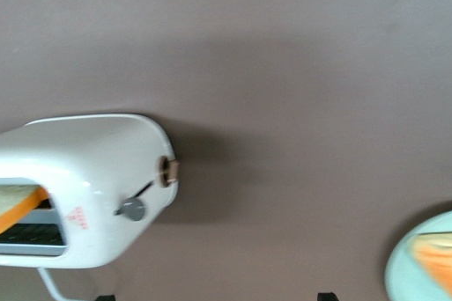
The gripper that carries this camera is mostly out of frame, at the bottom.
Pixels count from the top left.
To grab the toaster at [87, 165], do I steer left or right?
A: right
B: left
B

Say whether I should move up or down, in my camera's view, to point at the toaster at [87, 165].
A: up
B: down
A

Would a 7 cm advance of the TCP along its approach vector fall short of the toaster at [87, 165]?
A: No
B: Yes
B

